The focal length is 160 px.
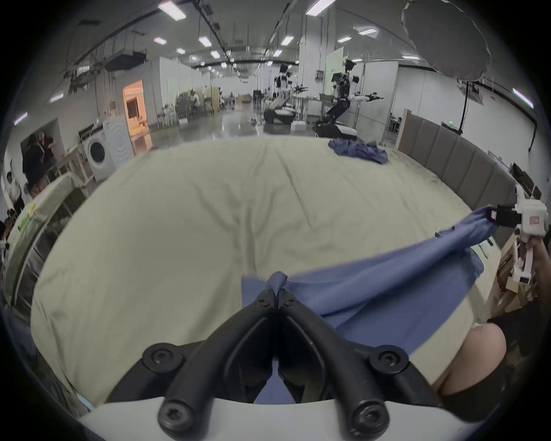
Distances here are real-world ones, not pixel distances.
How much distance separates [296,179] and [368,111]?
3304 millimetres

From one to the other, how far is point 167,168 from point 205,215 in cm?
38.8

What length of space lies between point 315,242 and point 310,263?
0.048 meters

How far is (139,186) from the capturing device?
432 mm

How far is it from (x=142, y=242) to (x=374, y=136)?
347.0cm

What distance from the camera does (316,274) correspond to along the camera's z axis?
23.3 centimetres

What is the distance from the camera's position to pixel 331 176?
50.0 centimetres

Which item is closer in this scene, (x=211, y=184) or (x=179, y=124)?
(x=211, y=184)

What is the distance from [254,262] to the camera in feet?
0.819

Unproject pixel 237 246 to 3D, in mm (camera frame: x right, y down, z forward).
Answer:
(-65, 43, 271)

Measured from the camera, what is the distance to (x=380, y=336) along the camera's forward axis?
0.147 metres

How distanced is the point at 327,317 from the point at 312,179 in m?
0.395

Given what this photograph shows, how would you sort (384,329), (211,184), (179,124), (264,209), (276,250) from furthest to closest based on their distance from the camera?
(179,124) > (211,184) > (264,209) > (276,250) > (384,329)

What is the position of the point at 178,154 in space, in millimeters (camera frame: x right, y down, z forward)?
(-461, -314, 643)

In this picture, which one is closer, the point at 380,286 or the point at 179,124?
the point at 380,286

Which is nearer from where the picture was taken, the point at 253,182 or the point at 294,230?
the point at 294,230

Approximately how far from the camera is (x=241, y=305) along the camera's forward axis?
0.643 ft

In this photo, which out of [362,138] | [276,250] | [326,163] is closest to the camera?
[276,250]

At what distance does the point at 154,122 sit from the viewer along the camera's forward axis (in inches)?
179.65

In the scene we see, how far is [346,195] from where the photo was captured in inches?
16.54

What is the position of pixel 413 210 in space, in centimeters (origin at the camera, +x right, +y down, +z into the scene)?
(43.4, -3.2, 39.1)

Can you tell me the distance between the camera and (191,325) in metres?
0.166

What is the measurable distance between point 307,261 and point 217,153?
0.591 meters
